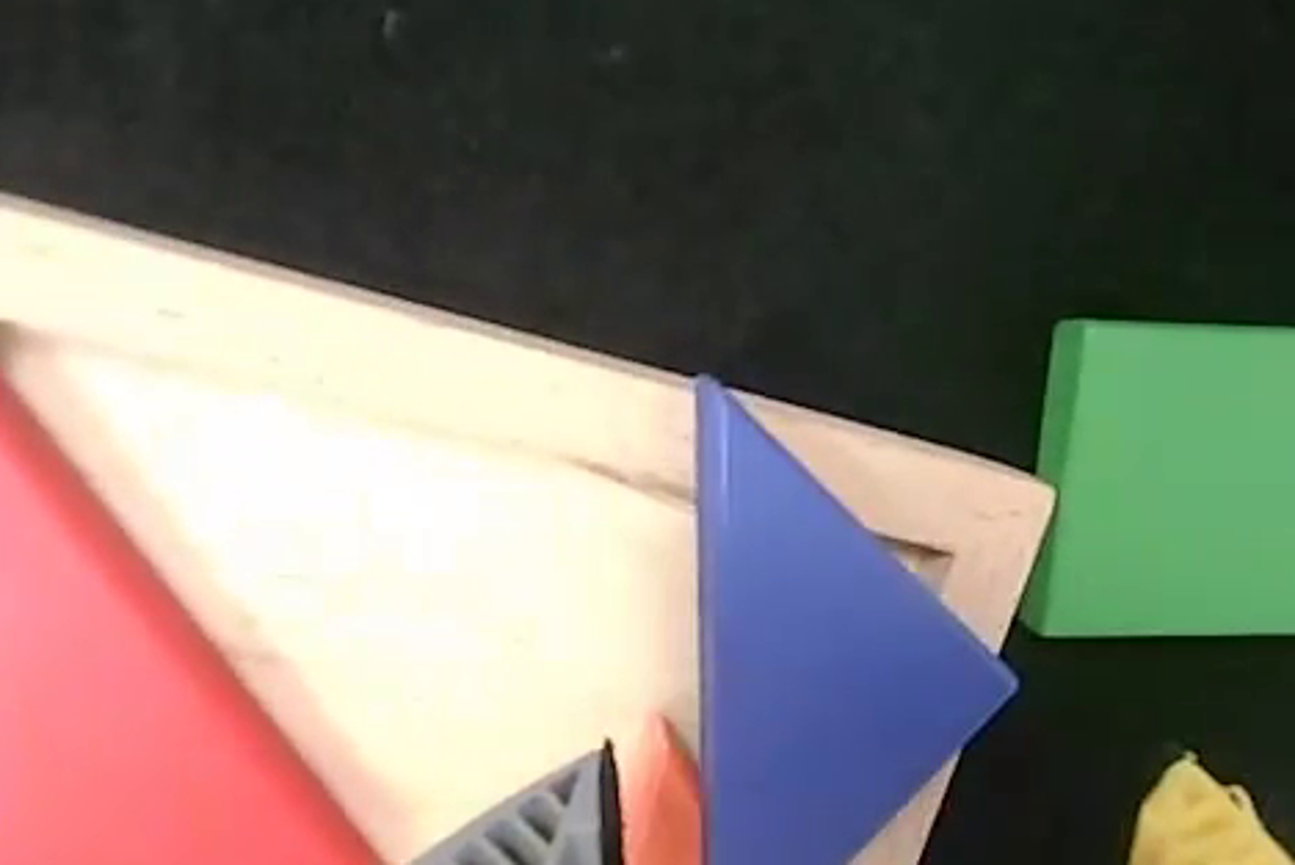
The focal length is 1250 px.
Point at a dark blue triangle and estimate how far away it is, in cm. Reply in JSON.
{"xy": [846, 683], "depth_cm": 12.4}
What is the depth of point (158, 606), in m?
0.129
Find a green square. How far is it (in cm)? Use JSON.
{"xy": [1196, 443], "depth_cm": 14.1}
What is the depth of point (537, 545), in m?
0.138
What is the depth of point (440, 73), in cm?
12.4
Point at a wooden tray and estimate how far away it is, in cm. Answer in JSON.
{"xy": [269, 421], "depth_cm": 12.9}
